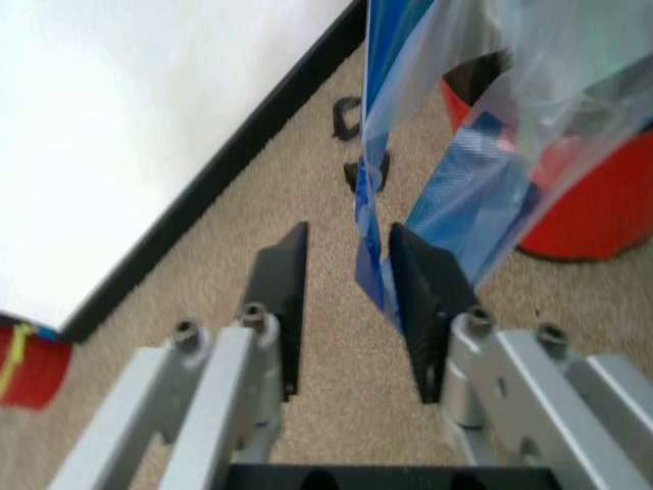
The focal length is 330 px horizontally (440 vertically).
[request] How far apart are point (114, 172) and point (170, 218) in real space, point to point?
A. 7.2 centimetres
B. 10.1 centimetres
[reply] B
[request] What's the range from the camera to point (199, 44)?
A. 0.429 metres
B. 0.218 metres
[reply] A
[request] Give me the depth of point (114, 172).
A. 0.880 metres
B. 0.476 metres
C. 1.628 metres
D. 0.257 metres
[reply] B
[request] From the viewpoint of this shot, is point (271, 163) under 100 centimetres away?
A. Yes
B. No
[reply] A
